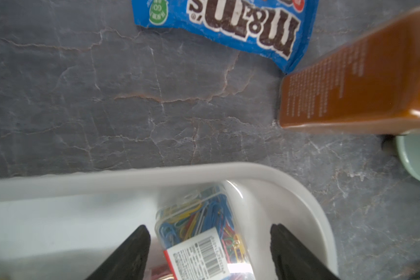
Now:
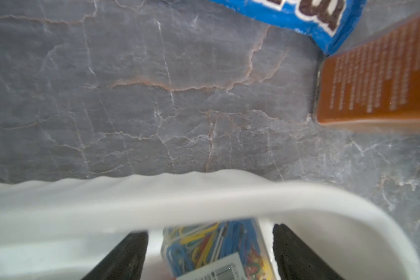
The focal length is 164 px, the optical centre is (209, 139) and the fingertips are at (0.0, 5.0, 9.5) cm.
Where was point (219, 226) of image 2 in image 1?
[201, 208]
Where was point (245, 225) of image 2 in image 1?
[221, 207]
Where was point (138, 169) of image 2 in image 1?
[134, 166]
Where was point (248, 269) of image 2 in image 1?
[224, 240]
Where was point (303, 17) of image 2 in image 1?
[263, 46]
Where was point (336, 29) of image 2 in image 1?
[290, 54]
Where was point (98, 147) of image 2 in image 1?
[102, 148]
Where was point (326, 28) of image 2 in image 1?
[281, 54]
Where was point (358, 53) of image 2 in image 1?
[302, 74]
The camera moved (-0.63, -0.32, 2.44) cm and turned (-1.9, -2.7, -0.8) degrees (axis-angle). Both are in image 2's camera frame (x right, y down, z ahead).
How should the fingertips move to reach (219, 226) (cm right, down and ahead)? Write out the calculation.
Match in image 1: (201, 208)
Lens distortion: small
Corrected for the turn = (201, 208) rotated by (1.9, 2.7, 0.8) degrees = (208, 202)
Parallax in y = 202 - 226 = -24 px
Pixels from centre = 202 - 139 = 63 px
Depth = (focal length * move down - pixels from centre * move ahead) / parallax = (164 * (-0.32) - 63 * 2.44) / (-24) = (-52.48 - 153.72) / (-24) = -206.2 / (-24) = 8.6 cm
Right of the camera ≈ 0.5 cm
Down from the camera ≈ 4.3 cm
Offset = (right, down, depth) - fingertips = (0.5, 4.3, 8.6) - (0.0, 5.0, 9.5) = (0.5, -0.7, -0.9) cm
Between the fingers? maybe
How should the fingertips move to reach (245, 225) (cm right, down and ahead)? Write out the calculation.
Match in image 1: (221, 207)
Lens distortion: small
Corrected for the turn = (221, 207) rotated by (1.9, 2.7, 0.8) degrees = (228, 201)
Parallax in y = 201 - 225 = -24 px
Pixels from centre = 201 - 139 = 62 px
Depth = (focal length * move down - pixels from centre * move ahead) / parallax = (164 * (-0.32) - 62 * 2.44) / (-24) = (-52.48 - 151.28) / (-24) = -203.76 / (-24) = 8.5 cm
Right of the camera ≈ 1.9 cm
Down from the camera ≈ 4.2 cm
Offset = (right, down, depth) - fingertips = (1.9, 4.2, 8.5) - (0.0, 5.0, 9.5) = (1.9, -0.8, -1.0) cm
Between the fingers? maybe
